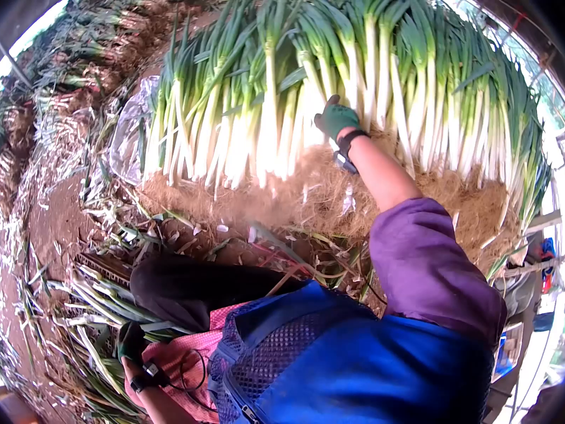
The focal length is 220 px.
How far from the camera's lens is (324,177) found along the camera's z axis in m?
0.553

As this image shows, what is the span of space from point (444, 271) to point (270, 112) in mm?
641

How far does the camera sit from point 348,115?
454 mm

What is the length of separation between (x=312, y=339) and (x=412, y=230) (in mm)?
174

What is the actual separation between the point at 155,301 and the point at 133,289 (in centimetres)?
7.4

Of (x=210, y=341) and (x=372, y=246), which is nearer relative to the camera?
(x=372, y=246)

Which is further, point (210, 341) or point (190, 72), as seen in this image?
point (190, 72)

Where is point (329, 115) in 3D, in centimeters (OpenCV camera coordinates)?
(11.1, -22.4, 46.5)

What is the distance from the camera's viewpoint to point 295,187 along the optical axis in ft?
2.087

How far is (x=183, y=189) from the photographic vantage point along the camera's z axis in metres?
0.738

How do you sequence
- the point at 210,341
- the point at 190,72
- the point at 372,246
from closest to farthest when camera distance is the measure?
the point at 372,246, the point at 210,341, the point at 190,72

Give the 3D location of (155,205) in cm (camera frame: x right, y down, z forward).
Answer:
(-56.4, -3.4, 84.8)

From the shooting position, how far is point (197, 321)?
1.305 ft

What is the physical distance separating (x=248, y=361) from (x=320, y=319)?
0.367ft

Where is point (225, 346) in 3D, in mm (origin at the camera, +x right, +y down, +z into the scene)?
(-104, 249, 335)

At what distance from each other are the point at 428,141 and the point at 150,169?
39.84 inches

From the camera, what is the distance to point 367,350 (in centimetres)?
16.3

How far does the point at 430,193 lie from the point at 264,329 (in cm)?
64.3

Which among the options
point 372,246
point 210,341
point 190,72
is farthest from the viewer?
point 190,72

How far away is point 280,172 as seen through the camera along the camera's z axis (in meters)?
0.652

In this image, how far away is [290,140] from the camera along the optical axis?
25.22 inches

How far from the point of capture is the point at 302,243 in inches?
36.60
